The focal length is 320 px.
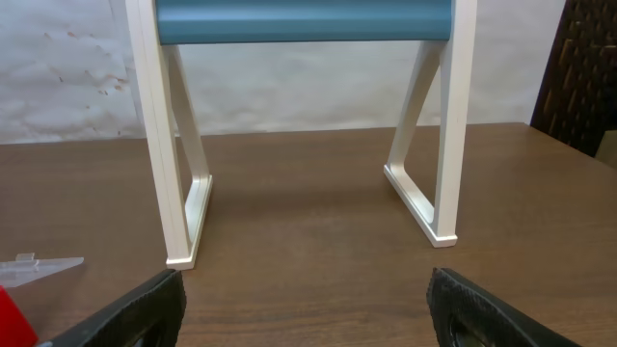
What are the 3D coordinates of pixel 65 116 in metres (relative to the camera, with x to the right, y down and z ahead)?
(-0.439, -0.108, 0.569)

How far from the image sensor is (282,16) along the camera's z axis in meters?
0.272

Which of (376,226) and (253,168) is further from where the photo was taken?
(253,168)

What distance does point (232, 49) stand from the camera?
0.555 meters

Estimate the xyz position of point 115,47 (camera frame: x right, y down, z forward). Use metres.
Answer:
(-0.323, -0.215, 0.528)

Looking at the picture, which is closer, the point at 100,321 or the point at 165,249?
the point at 100,321

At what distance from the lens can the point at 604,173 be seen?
49.9cm

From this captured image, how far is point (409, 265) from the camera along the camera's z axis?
1.091 ft

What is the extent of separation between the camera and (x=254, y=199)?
437mm

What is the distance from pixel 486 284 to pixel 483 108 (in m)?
0.481

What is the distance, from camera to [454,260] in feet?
1.106

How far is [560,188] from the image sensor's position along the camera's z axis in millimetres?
459

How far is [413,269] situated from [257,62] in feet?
1.427

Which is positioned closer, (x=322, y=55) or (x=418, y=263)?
(x=418, y=263)

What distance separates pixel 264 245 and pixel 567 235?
356mm

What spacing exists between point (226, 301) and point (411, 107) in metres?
0.308

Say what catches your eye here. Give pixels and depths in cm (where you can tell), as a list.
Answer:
- tip box [12, 308]
- stand [304, 19]: 27.4 cm

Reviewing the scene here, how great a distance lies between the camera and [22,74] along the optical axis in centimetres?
53.0
